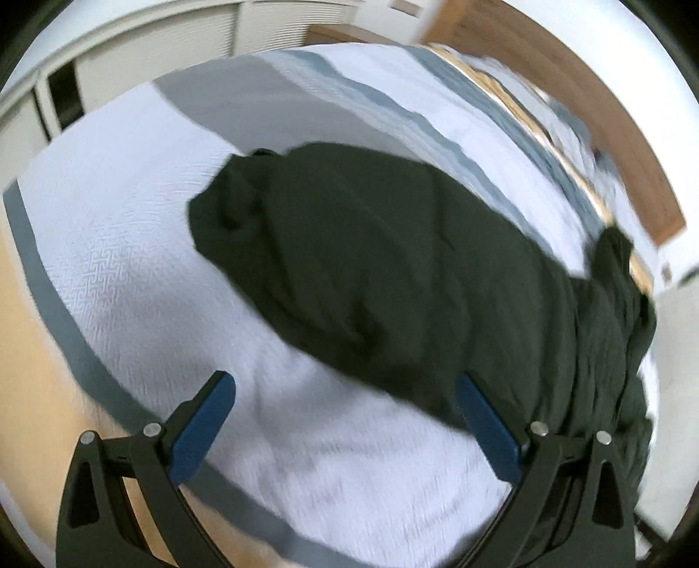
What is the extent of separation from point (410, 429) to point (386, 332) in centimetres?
7.4

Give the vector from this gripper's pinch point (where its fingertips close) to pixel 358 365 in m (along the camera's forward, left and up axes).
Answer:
(0.014, -0.007, -0.005)

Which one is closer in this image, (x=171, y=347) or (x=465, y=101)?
(x=171, y=347)

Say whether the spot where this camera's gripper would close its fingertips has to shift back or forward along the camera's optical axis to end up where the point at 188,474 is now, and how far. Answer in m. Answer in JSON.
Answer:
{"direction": "back", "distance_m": 0.073}

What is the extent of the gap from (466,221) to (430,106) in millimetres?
303

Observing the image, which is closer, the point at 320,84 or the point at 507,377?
the point at 507,377

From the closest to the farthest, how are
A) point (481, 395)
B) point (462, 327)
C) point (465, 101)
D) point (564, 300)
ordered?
point (481, 395), point (462, 327), point (564, 300), point (465, 101)

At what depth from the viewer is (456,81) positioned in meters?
0.500

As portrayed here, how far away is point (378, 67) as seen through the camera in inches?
13.52

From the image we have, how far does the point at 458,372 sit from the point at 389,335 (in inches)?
1.94

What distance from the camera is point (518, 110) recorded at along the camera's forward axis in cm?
67.1

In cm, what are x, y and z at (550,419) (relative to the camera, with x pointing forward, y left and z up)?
(15.8, -17.1, -10.5)

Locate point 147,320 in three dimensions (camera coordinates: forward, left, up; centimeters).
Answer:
(12.1, 11.2, -1.5)

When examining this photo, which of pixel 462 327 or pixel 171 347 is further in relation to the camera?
pixel 462 327

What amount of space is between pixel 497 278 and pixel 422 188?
0.082 m

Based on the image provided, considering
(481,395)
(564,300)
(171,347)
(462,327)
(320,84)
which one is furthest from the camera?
(320,84)

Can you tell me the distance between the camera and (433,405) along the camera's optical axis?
0.479 ft

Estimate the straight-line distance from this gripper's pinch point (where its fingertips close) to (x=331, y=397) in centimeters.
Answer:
3.0

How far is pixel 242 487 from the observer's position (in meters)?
0.108

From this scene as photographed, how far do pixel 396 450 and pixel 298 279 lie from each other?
0.387ft

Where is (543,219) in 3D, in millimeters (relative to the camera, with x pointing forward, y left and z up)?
(347, -329, 126)

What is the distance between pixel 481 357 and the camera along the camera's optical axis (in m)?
0.146

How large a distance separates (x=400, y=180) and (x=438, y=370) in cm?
12.1

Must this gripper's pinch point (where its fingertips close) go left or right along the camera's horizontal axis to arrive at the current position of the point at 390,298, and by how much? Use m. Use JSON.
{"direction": "right", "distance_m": 0.022}

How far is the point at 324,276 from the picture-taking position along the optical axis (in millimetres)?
130

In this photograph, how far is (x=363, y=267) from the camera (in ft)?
0.437

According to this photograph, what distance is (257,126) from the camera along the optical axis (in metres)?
0.198
